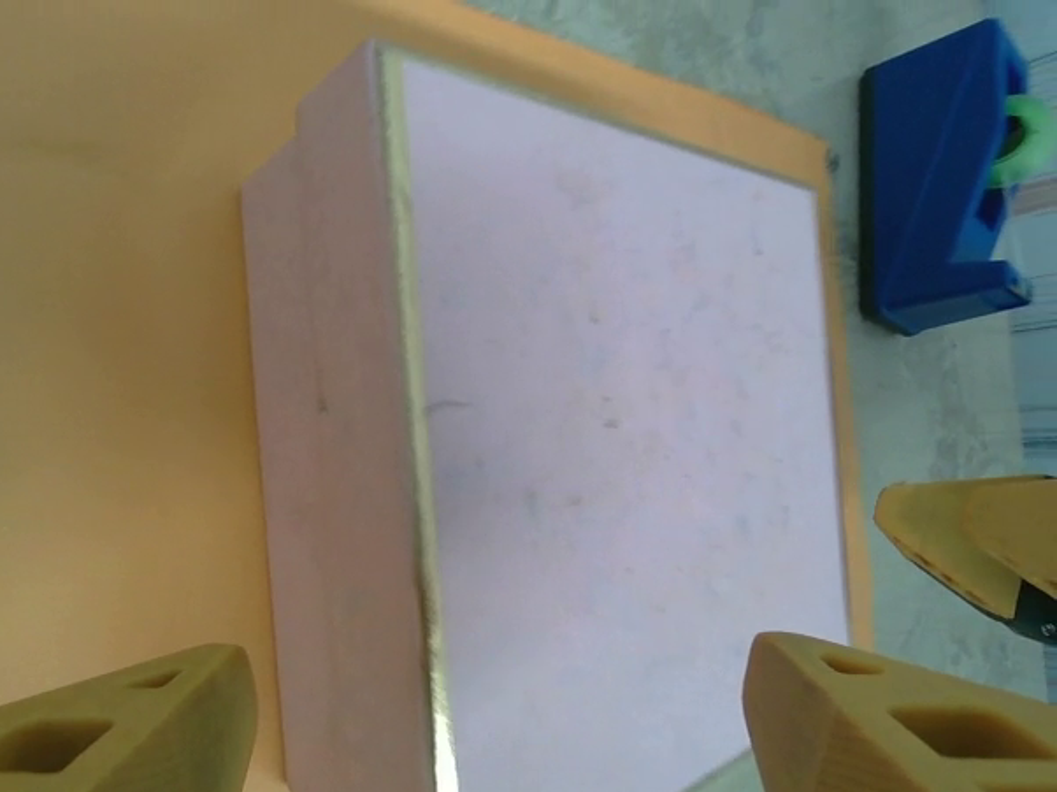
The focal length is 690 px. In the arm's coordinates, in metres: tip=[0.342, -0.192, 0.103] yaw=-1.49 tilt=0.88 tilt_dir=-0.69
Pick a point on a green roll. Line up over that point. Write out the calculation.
Green roll: at (1028, 150)
Spot straight below the gripper: (392, 638)
Offset right in the picture: about 0.366 m
Offset up in the picture: about 0.209 m
Picture right, in the arm's axes = (cos(yaw), sin(yaw)) = (cos(-1.49), sin(-1.49)) = (0.081, -0.997)
Picture up, in the arm's axes = (-sin(yaw), cos(yaw)) = (0.997, 0.081)
Move = offset right * picture right + offset up * picture up = 0.366 * (0.081, -0.997) + 0.209 * (0.997, 0.081) = (0.238, -0.348) m
Target = tip + move = (0.342, -0.192) + (0.238, -0.348) = (0.580, -0.540) m
Length of the move = sqrt(0.238^2 + (-0.348)^2) = 0.422 m
Lined up before moving (within 0.02 m)? 0.422 >= 0.02, so no
